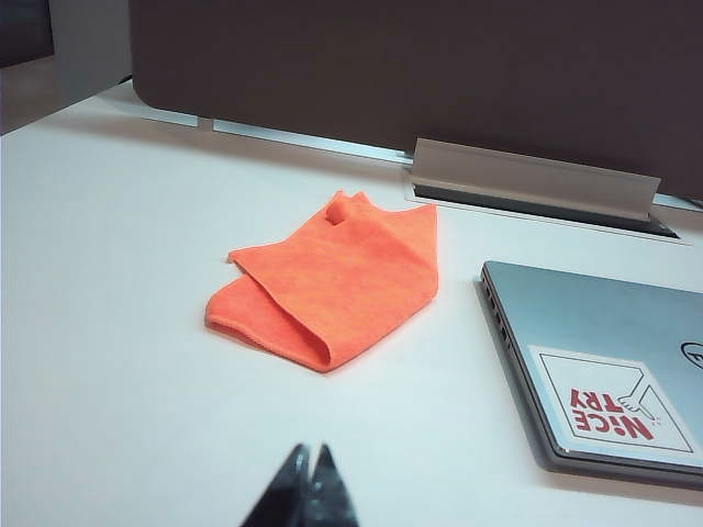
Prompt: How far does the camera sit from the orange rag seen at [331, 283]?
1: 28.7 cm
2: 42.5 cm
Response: 2

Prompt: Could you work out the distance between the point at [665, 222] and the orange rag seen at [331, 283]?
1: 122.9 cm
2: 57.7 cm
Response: 2

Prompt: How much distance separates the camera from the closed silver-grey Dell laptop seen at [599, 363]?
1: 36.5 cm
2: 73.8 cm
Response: 1

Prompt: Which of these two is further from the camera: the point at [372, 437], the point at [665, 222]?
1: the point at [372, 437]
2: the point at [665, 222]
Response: 2

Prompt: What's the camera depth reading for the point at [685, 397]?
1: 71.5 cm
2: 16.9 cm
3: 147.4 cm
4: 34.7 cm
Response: 4

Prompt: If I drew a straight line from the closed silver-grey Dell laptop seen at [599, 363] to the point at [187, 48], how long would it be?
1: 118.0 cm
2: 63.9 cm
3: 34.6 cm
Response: 2

